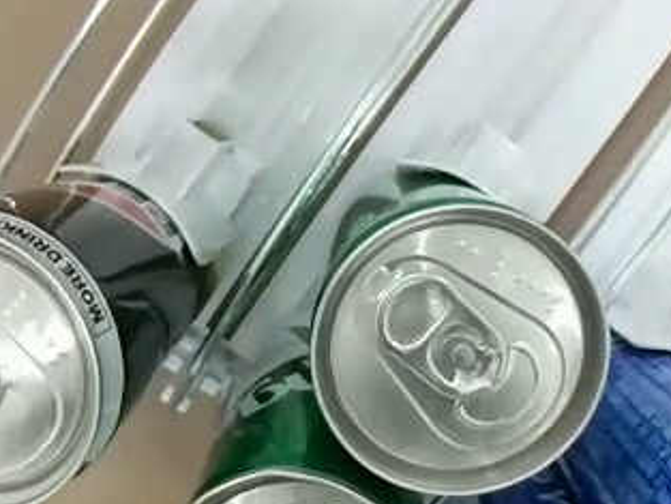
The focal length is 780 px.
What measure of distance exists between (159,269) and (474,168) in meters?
0.123

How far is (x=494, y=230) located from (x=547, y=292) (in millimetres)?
14

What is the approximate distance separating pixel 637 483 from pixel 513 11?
6.30 inches

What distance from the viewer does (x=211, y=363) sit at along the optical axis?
0.267m

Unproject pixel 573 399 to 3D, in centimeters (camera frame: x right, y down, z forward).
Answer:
(4.1, 2.5, 13.0)

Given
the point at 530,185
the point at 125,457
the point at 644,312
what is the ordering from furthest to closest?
1. the point at 125,457
2. the point at 530,185
3. the point at 644,312

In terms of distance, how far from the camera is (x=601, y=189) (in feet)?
0.847

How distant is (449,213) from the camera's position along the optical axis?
127mm

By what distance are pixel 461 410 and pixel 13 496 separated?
0.081 meters

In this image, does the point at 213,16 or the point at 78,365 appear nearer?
the point at 78,365

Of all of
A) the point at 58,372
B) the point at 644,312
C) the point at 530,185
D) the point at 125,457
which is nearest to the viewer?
the point at 58,372

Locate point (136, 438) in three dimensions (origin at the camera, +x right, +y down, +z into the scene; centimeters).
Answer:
(-7.6, 6.9, 28.3)

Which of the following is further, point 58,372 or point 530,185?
point 530,185

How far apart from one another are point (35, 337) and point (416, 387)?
65 millimetres

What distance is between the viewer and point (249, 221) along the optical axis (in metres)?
0.258

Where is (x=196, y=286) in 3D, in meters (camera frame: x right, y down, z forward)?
(-0.037, 0.009, 0.205)

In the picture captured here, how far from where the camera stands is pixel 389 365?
129mm

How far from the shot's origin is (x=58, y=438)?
0.414 ft

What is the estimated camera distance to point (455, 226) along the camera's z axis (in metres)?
0.127

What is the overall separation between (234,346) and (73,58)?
116mm

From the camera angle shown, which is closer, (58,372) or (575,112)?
(58,372)

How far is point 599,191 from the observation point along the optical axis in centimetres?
25.8

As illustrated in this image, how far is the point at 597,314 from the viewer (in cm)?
12.9
